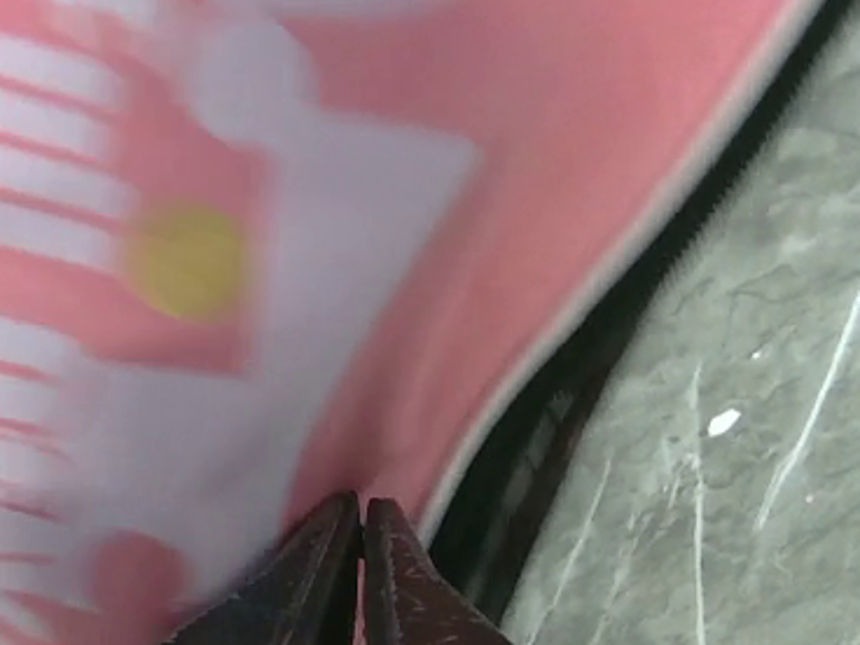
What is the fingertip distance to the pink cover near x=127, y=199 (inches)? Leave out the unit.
2.4

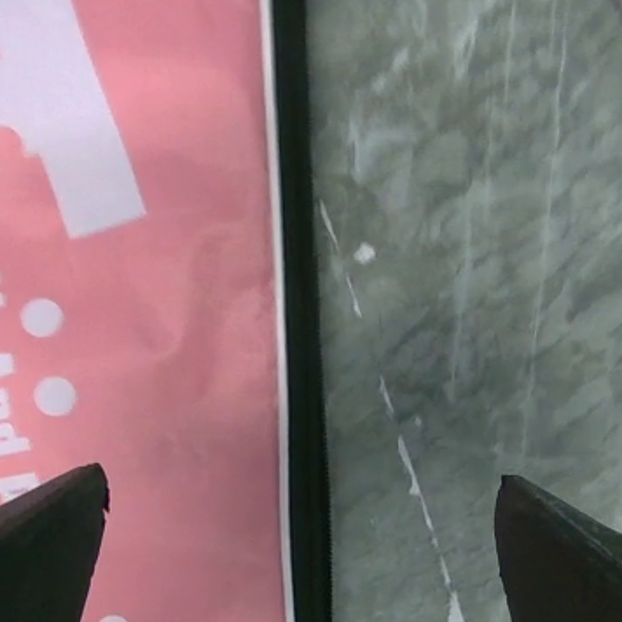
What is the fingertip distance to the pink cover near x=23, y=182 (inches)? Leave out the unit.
5.1

